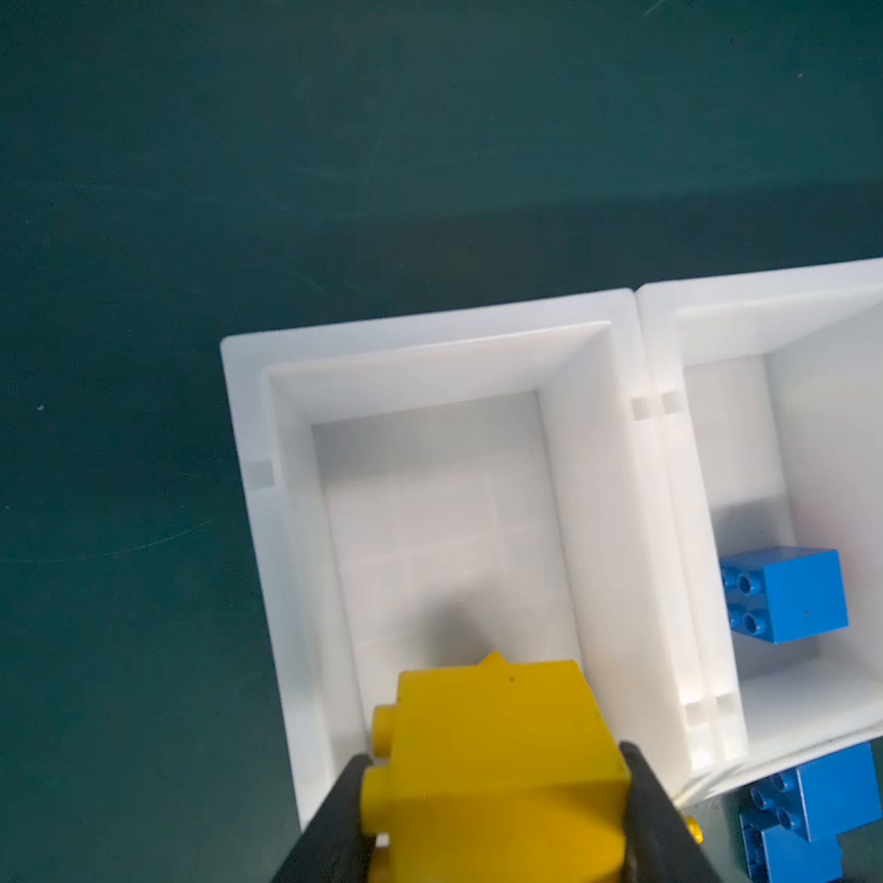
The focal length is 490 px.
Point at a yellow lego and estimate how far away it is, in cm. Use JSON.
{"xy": [498, 707], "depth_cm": 9.0}
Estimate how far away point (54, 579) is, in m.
0.188
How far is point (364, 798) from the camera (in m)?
0.074
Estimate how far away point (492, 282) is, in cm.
22.5
